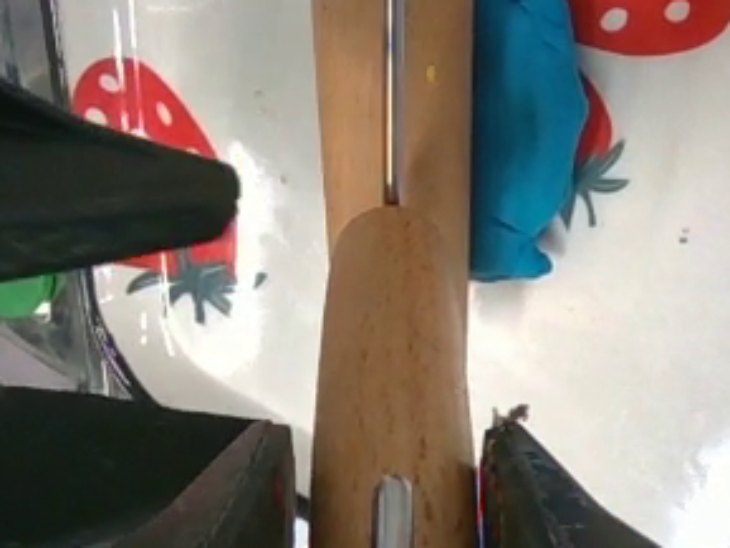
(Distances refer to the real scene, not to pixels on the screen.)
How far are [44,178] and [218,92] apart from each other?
0.140 meters

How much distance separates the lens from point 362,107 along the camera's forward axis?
199 mm

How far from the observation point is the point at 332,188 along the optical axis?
208mm

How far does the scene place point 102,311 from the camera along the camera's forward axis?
38.0cm

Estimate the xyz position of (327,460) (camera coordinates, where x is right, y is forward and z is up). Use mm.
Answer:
(-5, 143, -25)

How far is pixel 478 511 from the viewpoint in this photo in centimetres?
13.8

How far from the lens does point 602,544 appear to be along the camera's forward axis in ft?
0.313

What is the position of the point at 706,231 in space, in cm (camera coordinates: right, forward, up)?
(7.1, 22.6, 0.9)

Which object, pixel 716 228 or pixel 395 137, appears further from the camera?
pixel 716 228

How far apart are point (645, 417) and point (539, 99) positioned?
8.7 cm

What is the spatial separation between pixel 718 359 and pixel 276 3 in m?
0.133

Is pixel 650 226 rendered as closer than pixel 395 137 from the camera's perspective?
No

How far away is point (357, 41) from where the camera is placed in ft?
0.639

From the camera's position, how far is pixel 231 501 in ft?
0.356

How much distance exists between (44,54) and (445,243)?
0.606 feet

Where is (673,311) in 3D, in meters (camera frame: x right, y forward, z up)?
(0.068, 0.240, -0.008)

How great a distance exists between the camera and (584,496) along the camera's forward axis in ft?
0.360

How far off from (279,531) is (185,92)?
20.2 centimetres

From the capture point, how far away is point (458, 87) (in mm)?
205

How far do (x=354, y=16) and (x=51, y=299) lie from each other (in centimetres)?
23.7
